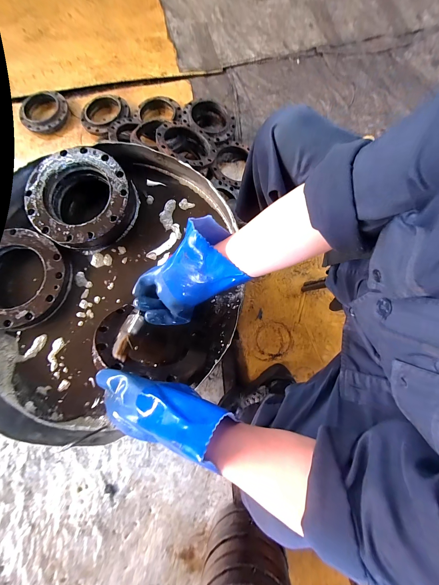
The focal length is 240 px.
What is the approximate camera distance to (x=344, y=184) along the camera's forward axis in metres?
0.23

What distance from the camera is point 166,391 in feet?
1.05

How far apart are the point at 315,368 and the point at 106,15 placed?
6.194 ft

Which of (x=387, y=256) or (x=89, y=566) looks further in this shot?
(x=89, y=566)

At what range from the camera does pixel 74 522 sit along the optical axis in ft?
2.36

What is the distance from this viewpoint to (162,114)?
98.4 centimetres

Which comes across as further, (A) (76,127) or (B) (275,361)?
(A) (76,127)

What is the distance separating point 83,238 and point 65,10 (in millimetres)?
1579

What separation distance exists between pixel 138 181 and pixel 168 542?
3.144ft

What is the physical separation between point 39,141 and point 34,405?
3.596ft

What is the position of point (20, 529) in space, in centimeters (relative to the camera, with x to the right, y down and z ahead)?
(-56.2, 66.8, 72.6)

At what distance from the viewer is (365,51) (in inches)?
36.99

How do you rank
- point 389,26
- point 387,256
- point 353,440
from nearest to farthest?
point 387,256
point 353,440
point 389,26

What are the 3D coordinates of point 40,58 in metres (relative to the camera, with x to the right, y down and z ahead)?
(-0.830, -1.092, 1.072)

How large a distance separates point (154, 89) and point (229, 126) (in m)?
0.45

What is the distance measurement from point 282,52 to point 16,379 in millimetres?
1475

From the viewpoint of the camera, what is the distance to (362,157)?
222 mm

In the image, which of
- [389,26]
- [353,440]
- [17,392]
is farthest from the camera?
[389,26]

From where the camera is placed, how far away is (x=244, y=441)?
28.8 centimetres

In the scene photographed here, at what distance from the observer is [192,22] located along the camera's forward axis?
1.06m

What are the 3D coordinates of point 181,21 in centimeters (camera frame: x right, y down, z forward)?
(-18.2, -130.8, 107.8)

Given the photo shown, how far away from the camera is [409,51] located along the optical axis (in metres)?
0.90

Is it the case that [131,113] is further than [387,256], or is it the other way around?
[131,113]
